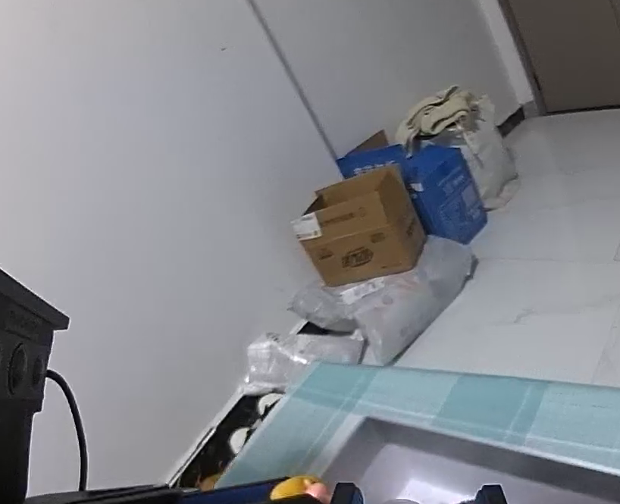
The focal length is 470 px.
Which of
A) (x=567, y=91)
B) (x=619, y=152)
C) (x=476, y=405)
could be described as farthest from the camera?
(x=567, y=91)

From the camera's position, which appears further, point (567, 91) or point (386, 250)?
point (567, 91)

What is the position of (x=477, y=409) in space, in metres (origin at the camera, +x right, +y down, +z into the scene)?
(0.112, 0.104, 0.285)

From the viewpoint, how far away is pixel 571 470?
153mm

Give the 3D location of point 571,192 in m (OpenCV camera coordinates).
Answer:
(0.838, -0.238, 1.378)

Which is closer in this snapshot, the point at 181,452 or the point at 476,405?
the point at 476,405

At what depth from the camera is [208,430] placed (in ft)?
3.62

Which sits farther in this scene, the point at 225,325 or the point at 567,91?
the point at 567,91

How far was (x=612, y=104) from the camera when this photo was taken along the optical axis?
1.96 meters

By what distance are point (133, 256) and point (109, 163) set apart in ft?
0.74

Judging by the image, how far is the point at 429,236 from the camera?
1.28 metres

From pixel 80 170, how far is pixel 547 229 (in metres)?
1.24

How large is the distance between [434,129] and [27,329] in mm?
1361

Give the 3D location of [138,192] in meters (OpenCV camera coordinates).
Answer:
(-0.403, -0.157, 1.045)

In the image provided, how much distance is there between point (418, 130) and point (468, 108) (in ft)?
0.56

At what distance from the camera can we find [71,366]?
91.3cm

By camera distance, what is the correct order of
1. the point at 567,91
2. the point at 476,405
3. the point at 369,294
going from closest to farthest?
1. the point at 476,405
2. the point at 369,294
3. the point at 567,91

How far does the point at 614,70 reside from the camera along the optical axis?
1.86 m

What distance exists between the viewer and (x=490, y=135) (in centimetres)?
146.9

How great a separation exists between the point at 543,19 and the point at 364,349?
1960 mm

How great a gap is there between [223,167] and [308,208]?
0.29 meters

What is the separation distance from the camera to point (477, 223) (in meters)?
1.41

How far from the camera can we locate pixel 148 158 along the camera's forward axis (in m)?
1.06
